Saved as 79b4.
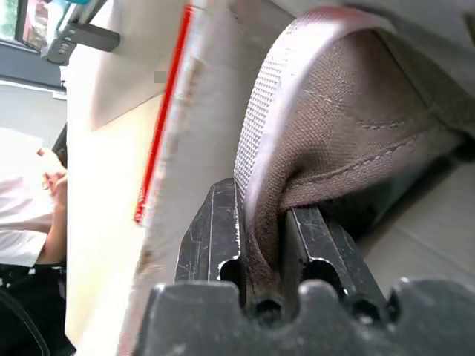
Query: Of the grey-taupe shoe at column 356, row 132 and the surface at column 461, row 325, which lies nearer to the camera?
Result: surface at column 461, row 325
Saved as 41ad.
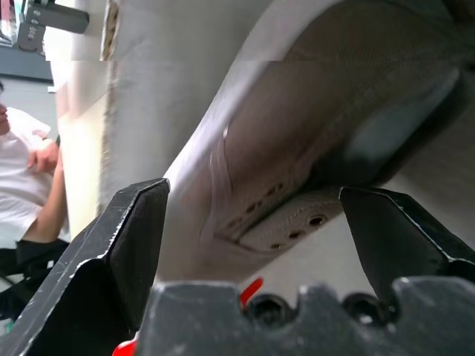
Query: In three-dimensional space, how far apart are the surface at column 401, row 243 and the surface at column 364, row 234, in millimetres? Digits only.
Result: 17
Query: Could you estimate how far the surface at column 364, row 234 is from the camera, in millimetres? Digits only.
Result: 89
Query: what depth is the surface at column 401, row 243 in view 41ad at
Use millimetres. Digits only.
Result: 72
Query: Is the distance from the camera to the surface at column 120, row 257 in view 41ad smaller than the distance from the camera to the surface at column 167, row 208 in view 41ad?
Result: yes
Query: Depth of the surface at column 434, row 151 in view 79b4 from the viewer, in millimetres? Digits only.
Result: 92
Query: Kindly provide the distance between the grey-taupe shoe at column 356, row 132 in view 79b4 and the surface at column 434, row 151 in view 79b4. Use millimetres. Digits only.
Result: 36
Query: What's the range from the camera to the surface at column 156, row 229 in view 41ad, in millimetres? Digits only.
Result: 86
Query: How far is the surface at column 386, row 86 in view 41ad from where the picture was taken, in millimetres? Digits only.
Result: 82
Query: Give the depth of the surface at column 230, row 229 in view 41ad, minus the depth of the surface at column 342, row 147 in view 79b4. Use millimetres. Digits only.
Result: 46
